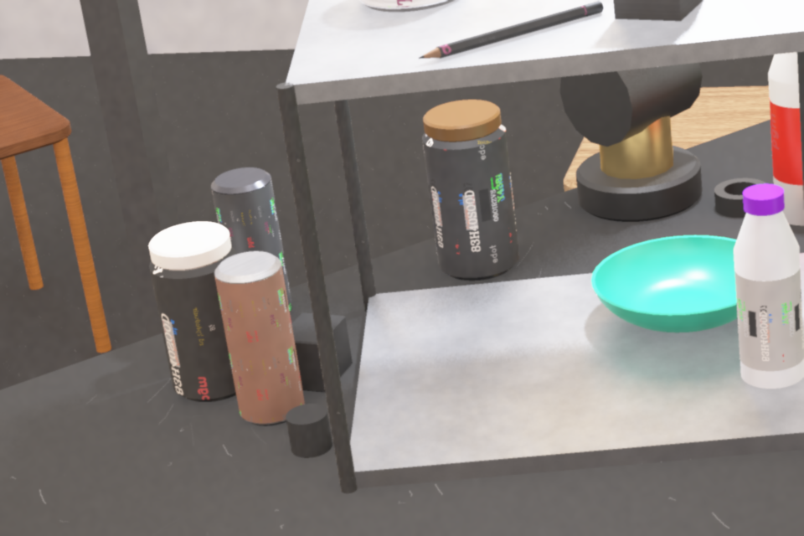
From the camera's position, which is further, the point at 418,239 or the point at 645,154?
the point at 418,239

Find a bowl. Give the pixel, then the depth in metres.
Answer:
[671,283], 1.663 metres

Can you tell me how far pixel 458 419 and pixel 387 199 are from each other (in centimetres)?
272.1

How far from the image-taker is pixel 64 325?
3836mm

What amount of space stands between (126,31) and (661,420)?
5.795ft

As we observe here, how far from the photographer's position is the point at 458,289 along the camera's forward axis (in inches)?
67.72

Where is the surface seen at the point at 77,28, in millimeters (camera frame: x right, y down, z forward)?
(-900, -663, 5410)

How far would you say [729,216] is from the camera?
1823 mm

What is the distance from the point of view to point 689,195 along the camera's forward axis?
1844mm

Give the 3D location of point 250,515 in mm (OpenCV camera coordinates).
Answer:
(-112, 183, 1445)

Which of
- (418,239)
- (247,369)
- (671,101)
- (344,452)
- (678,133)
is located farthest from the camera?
(418,239)

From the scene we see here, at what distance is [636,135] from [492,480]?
1.626ft

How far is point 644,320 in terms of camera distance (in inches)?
61.39

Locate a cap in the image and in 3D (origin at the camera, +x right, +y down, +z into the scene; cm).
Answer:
(309,430), at (-7.1, 12.5, 150.1)

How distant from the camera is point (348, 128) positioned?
166.2 centimetres

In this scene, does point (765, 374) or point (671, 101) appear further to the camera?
point (671, 101)

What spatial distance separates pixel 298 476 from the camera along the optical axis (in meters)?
1.49

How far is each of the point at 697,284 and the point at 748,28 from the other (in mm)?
385

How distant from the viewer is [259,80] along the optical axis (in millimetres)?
5054
